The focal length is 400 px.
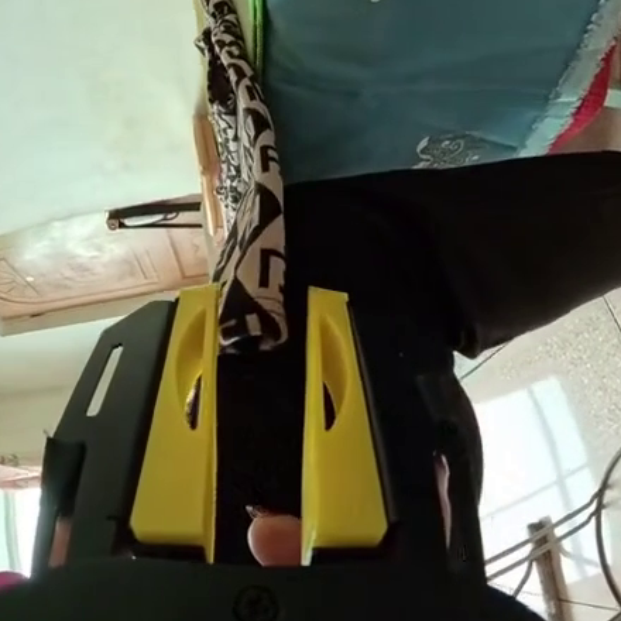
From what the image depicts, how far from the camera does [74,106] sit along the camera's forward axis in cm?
135.3

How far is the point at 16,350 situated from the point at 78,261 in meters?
1.429

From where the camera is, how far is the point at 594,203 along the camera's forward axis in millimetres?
344

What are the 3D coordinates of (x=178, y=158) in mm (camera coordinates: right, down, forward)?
(-646, -759, 1812)

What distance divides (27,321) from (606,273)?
3.601 meters

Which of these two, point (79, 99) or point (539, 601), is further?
point (79, 99)

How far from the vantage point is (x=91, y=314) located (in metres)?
2.917

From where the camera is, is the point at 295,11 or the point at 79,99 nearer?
the point at 295,11

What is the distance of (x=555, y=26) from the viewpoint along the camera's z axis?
0.978 feet

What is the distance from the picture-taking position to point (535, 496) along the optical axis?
3.065 feet

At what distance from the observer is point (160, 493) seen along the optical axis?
0.063m

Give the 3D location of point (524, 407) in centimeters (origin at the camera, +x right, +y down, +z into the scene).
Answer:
(57.4, 25.5, 96.7)

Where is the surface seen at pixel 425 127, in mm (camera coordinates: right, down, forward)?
(130, -197, 400)

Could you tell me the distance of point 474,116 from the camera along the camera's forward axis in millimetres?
401

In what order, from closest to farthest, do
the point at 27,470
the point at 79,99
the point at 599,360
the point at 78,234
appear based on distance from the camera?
the point at 599,360 → the point at 79,99 → the point at 78,234 → the point at 27,470

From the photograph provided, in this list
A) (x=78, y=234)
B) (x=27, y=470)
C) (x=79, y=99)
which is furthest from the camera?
(x=27, y=470)

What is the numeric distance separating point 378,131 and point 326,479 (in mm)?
395

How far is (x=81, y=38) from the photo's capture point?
1.108 m

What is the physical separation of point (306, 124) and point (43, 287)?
2.918m

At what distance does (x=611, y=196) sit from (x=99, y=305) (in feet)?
10.838

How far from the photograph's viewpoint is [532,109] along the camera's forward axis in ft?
1.332

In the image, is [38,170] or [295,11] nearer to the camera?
[295,11]

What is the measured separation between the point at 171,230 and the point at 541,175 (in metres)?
2.373
